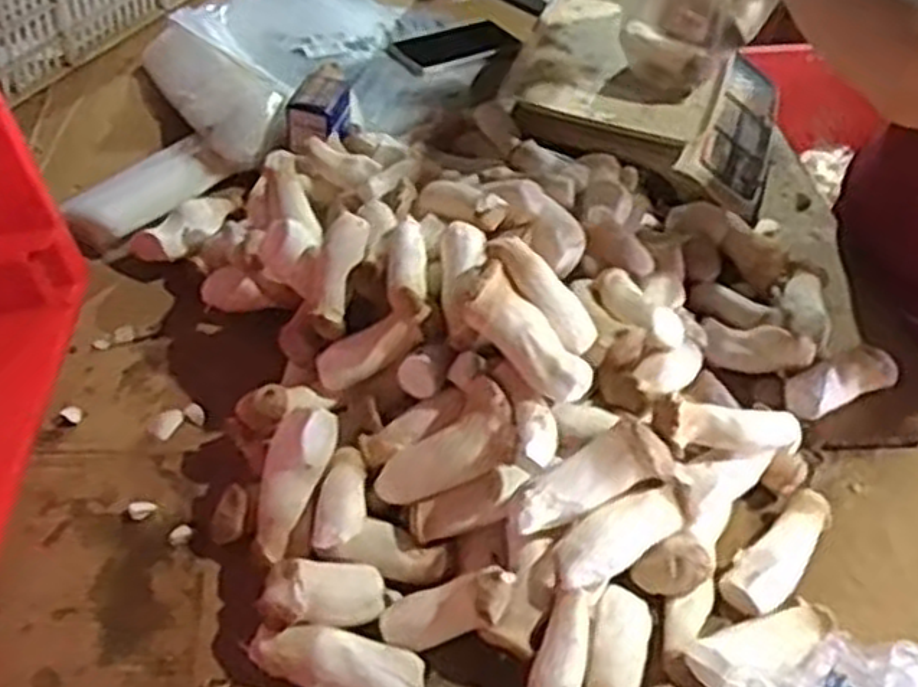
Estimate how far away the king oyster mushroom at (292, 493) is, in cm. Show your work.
Opposite edges: (329, 409), (259, 554)
Physical size ≈ 11.4 cm
Size in the image = sqrt((329 - 259)^2 + (554 - 409)^2) = 161 px
Focal length ≈ 970 px
Depth = focal length * physical size / size in the image = 970 * 11.4 / 161 = 68.7 cm
